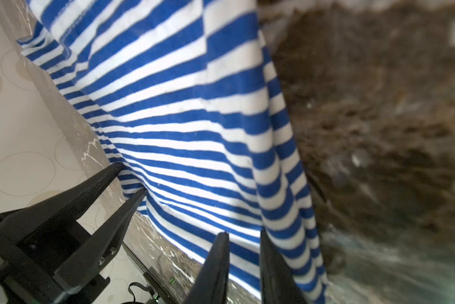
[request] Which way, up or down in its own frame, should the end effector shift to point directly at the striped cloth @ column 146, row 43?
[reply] up
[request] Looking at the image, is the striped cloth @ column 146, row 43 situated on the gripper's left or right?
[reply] left
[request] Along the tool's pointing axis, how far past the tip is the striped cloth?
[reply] 1.8 centimeters
